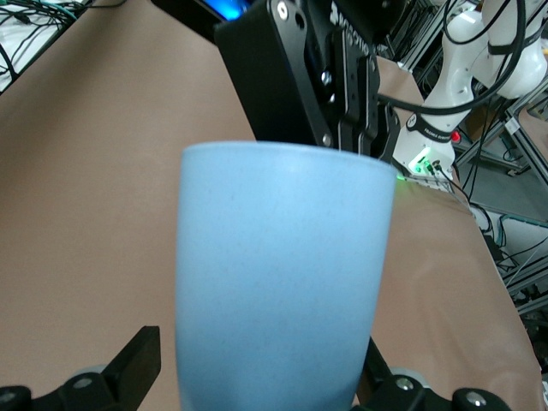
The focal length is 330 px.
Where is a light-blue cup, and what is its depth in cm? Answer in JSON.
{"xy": [284, 223], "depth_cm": 9.5}
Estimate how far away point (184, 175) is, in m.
0.112
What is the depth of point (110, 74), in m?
0.816
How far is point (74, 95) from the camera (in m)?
0.734
